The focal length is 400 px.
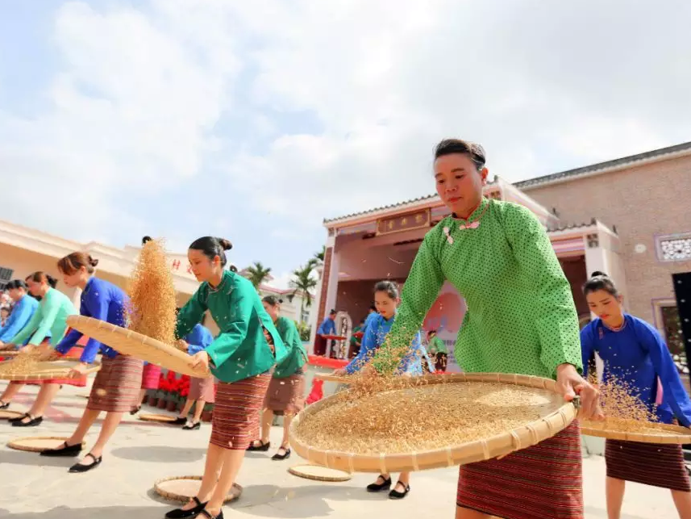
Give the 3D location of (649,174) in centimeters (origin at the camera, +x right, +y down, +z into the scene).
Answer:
(914, -255, 1234)

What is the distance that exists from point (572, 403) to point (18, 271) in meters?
21.5

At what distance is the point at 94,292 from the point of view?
3.25 metres

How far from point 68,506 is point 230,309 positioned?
1.40m

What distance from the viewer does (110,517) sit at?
7.22 ft

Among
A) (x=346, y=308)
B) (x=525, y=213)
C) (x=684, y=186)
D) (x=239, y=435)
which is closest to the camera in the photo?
(x=525, y=213)

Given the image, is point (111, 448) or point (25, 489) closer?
point (25, 489)

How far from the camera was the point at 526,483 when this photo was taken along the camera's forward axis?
1367mm

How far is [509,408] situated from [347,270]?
13.6 m

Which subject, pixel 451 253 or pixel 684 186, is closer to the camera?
pixel 451 253

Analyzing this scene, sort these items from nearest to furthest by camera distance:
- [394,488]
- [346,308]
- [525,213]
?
[525,213] → [394,488] → [346,308]

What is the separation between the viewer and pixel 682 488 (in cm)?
243

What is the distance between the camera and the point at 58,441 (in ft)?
11.8

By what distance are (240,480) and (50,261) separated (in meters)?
18.5

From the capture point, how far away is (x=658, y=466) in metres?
2.49

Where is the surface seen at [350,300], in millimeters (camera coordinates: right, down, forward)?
(182, 1681, 16505)

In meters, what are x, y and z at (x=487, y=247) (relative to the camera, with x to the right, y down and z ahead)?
(0.58, -0.05, 1.67)

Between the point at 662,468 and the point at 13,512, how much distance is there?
12.0ft

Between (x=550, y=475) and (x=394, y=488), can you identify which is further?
(x=394, y=488)

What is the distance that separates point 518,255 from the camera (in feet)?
5.21

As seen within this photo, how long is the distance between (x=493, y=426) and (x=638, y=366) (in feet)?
7.04

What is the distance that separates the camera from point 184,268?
1841cm

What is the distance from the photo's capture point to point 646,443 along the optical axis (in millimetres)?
2564
